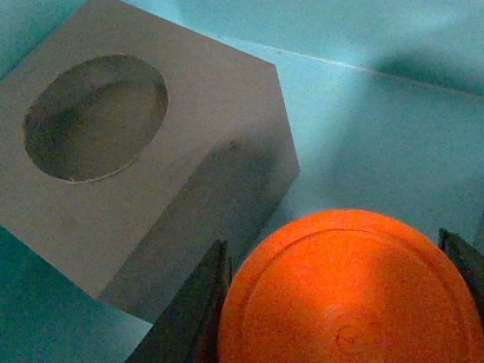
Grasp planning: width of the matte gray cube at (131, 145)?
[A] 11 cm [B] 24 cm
[A]

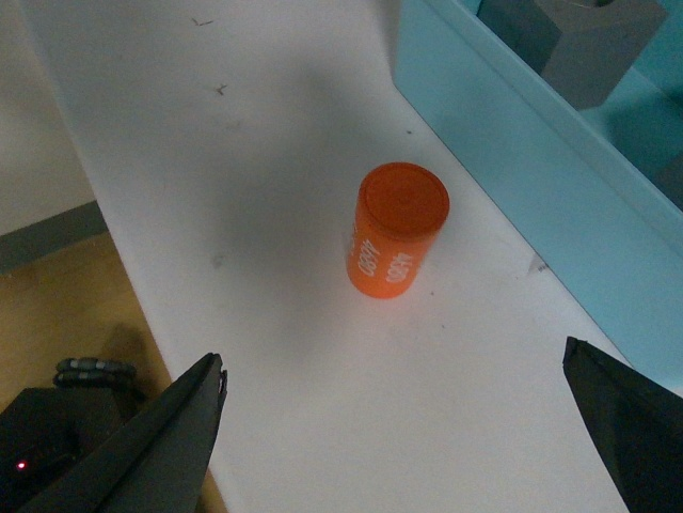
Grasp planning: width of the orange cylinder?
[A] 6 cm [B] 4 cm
[B]

